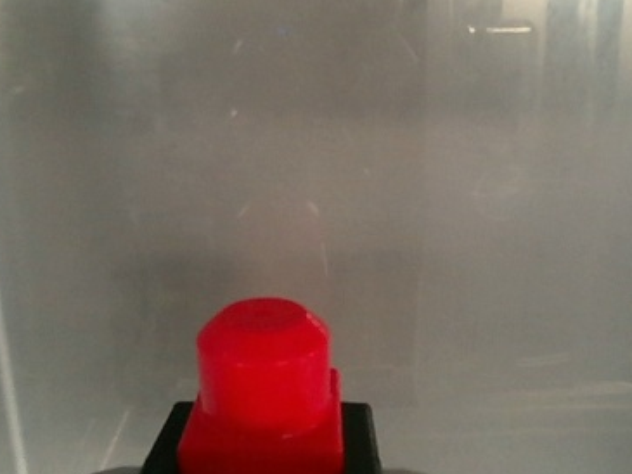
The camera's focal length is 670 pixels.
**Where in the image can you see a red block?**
(262, 459)

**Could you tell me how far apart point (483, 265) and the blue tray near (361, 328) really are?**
There isn't a blue tray in this view.

